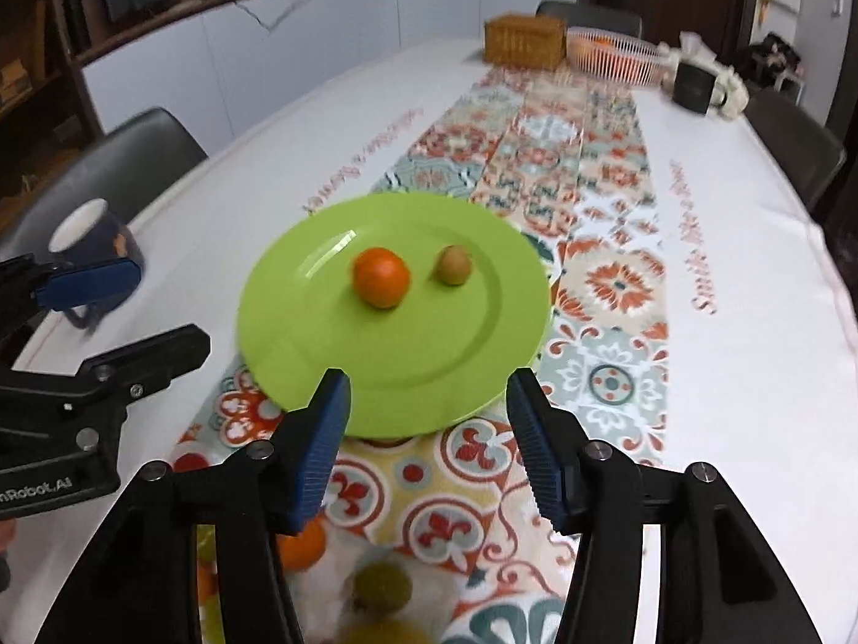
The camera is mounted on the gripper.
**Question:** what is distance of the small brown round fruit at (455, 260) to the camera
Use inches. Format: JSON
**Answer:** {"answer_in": 10.4}

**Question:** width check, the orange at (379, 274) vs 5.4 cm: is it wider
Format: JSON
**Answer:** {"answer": false}

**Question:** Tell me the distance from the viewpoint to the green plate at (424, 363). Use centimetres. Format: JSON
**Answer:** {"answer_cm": 23.1}

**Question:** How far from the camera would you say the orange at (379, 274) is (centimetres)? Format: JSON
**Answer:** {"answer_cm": 24.2}

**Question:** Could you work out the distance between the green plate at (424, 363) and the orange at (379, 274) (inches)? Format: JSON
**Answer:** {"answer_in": 2.5}

